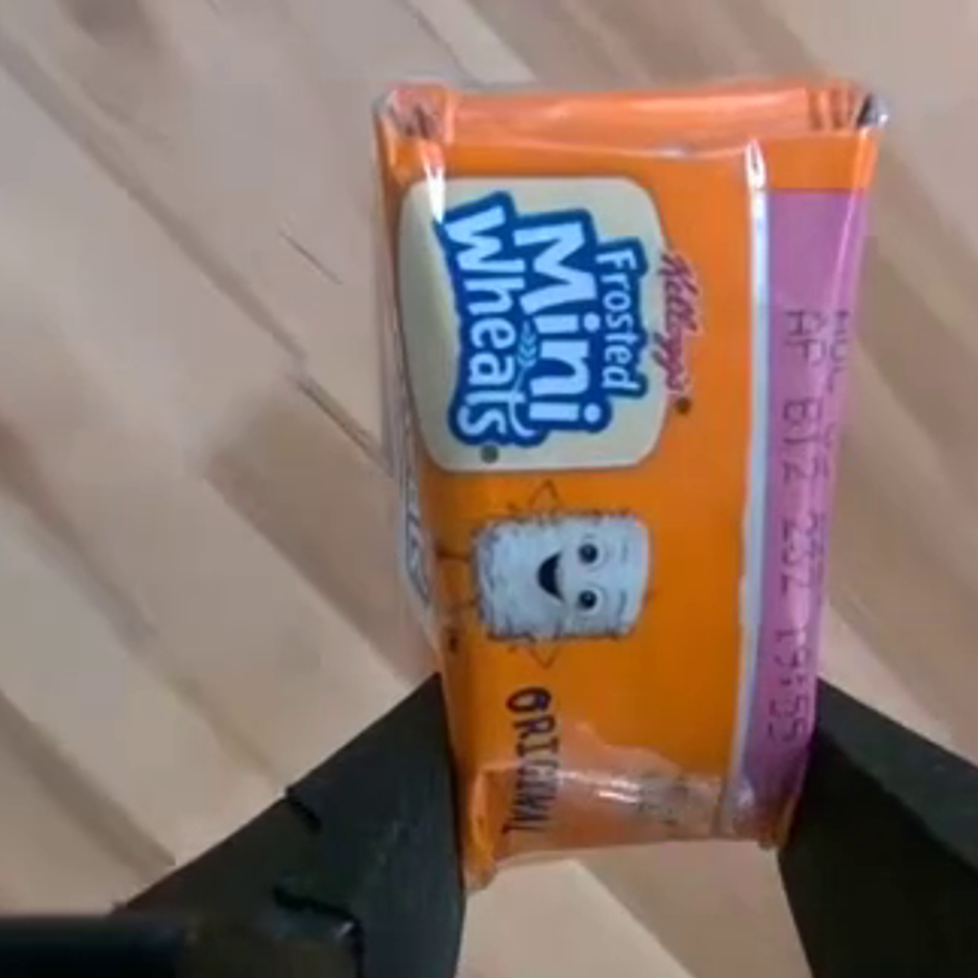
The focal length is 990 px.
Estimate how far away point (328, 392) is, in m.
0.260
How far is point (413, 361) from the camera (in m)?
0.077
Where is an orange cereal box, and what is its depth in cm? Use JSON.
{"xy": [625, 225], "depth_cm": 7.5}
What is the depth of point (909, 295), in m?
0.248
